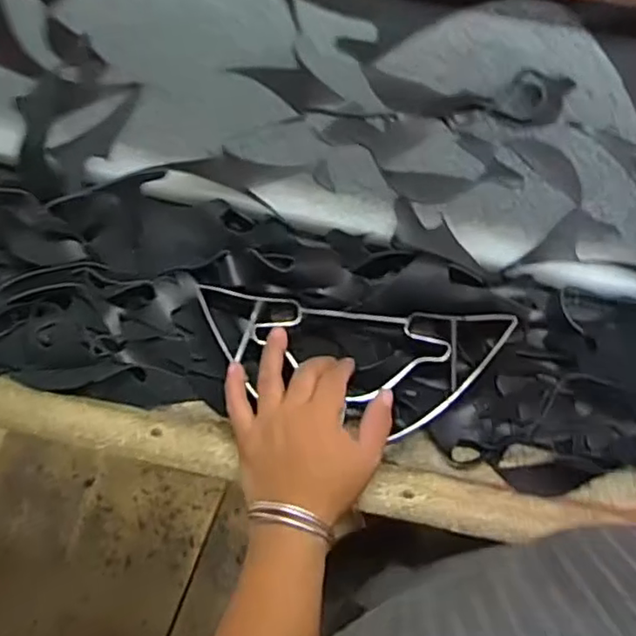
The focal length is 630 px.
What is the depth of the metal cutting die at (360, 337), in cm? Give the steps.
Opposite edges: (194, 294), (518, 327)
True size ≈ 26.5 cm
Apparent size = √((518 - 194)² + (327 - 294)²) = 326 px
Depth = focal length × true size / apparent size = 630 × 26.5 / 326 = 51.2 cm
